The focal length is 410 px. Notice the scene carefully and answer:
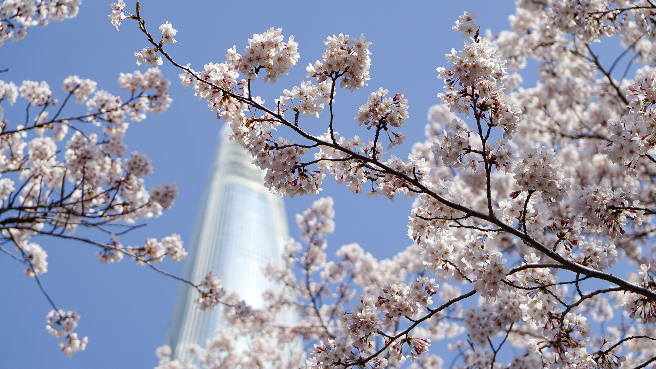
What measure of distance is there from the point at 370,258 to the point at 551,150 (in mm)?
8269

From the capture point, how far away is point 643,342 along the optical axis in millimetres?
7996

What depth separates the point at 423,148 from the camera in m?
11.5

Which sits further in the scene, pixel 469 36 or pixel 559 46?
pixel 559 46

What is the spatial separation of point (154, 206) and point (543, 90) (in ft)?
27.1

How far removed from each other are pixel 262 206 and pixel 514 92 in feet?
156

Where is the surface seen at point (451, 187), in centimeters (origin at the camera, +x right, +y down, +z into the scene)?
(98, 2, 321)

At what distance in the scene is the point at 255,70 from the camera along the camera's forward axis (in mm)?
2883

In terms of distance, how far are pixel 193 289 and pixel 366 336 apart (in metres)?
32.2

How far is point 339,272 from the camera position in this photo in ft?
32.8

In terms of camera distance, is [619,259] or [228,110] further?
[619,259]

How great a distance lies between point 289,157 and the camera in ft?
9.80

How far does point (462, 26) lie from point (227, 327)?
1224cm

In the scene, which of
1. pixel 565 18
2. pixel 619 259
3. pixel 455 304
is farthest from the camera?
pixel 455 304

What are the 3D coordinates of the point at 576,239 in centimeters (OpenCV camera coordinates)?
(198, 44, 323)

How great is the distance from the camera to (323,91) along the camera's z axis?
306cm

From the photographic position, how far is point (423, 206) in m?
3.34

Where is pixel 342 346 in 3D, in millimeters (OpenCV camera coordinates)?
(123, 1338, 3346)

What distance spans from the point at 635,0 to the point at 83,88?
28.7 feet

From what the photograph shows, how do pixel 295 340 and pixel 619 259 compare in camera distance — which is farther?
pixel 295 340

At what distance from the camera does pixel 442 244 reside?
3.35 metres

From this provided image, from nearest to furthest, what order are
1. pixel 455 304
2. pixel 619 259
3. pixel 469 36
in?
pixel 469 36, pixel 619 259, pixel 455 304

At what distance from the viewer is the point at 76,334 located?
624 cm
